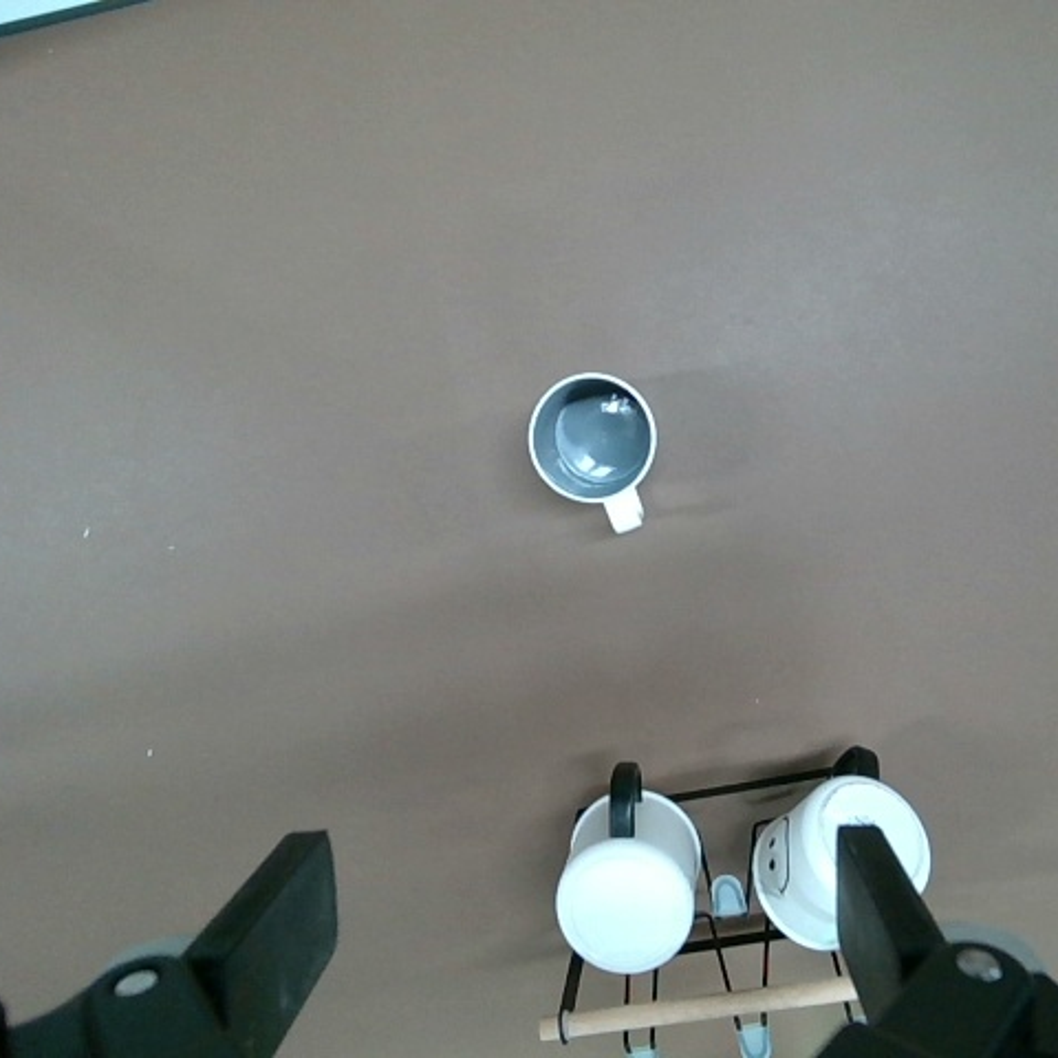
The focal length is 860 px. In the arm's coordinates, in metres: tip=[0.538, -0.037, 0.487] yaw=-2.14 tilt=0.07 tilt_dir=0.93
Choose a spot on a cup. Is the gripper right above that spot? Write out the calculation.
Cup: pixel (624, 902)
Where the gripper would land: (667, 539)
Error right in the image ≈ -0.024 m
Error up in the image ≈ -0.210 m
Image right, in the arm's axes = (cos(yaw), sin(yaw)) = (cos(-2.14), sin(-2.14)) = (-0.539, -0.842)
Image up, in the arm's axes = (-sin(yaw), cos(yaw)) = (0.842, -0.539)
Move = error right × image right + error up × image up = -0.024 × (-0.539, -0.842) + (-0.210) × (0.842, -0.539) = (-0.164, 0.133) m
New position = tip + move = (0.538, -0.037) + (-0.164, 0.133) = (0.374, 0.096) m
Length of the move = √((-0.164)² + 0.133²) = 0.211 m
Lined up (within 0.02 m)? 0.211 ≥ 0.02, so no
